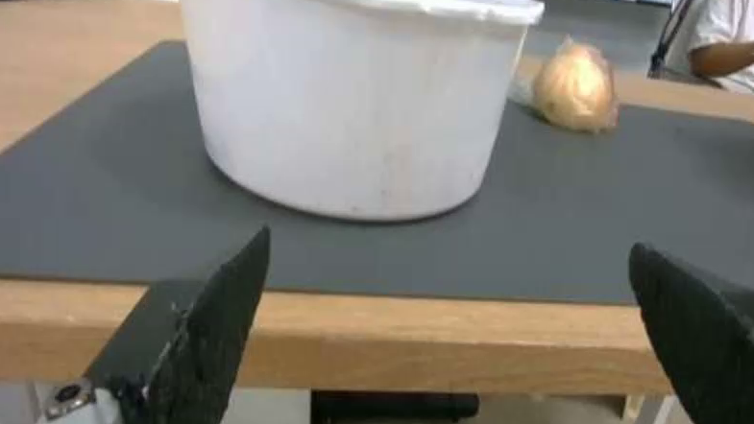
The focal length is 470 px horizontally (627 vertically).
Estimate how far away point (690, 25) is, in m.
2.003
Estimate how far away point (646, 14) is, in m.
3.111
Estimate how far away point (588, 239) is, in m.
0.312
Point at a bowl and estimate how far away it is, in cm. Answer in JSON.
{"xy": [345, 93], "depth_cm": 23.5}
